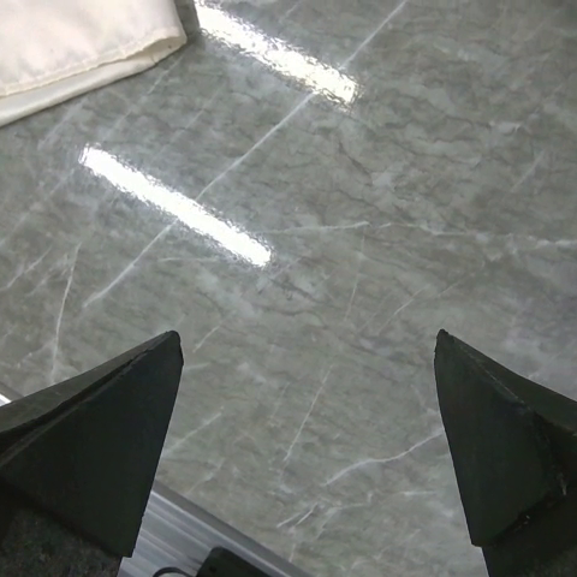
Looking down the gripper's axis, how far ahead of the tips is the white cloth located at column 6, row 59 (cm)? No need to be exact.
Approx. 25 centimetres.
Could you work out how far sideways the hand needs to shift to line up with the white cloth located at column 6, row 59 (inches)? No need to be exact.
About 9 inches to the left, I think.
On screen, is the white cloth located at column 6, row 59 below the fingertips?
No.
